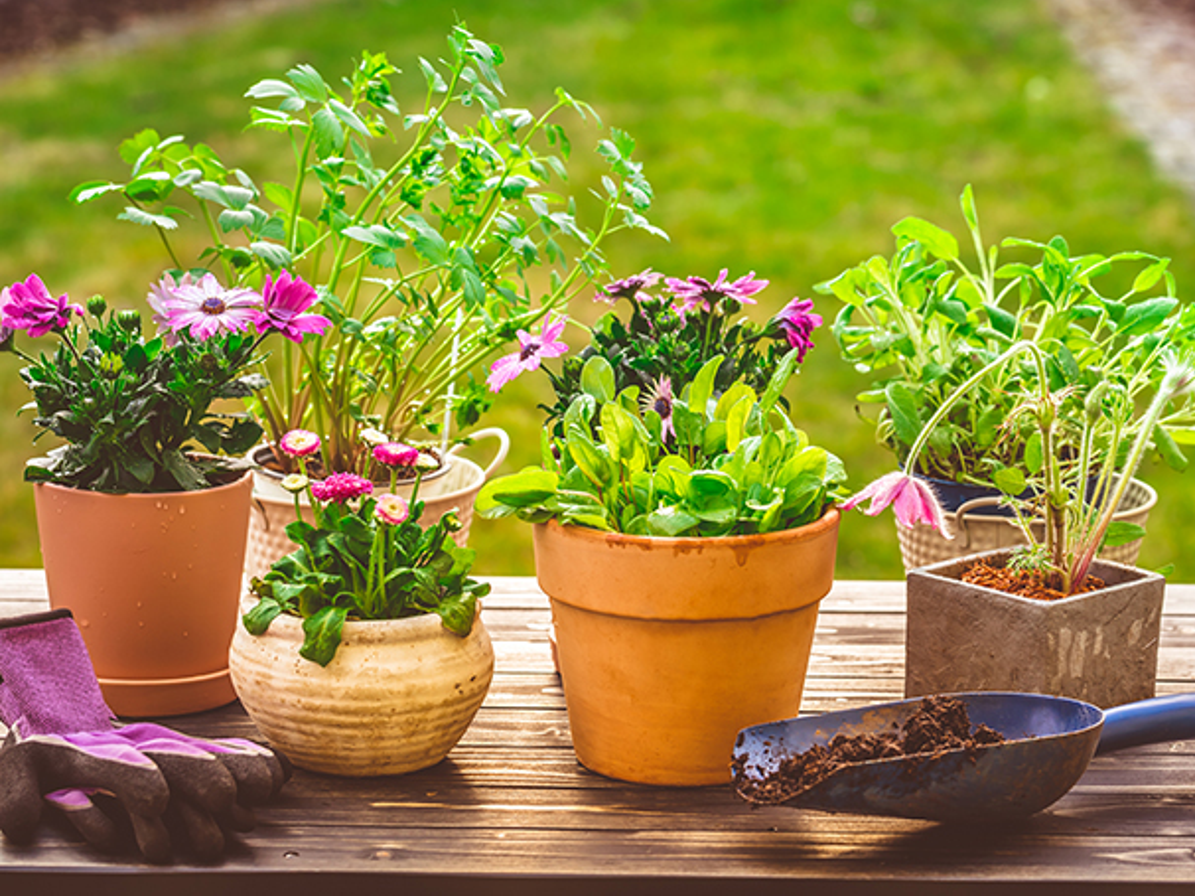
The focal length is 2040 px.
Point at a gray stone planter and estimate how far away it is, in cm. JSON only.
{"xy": [1034, 636], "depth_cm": 110.0}
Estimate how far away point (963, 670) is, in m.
1.13
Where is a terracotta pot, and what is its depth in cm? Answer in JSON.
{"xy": [681, 640], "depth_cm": 106.5}
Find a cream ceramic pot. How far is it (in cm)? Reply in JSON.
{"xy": [363, 693], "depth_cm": 106.2}
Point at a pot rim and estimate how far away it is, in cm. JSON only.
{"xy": [697, 541], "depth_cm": 104.5}
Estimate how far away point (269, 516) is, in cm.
127.0
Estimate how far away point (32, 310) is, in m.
1.11
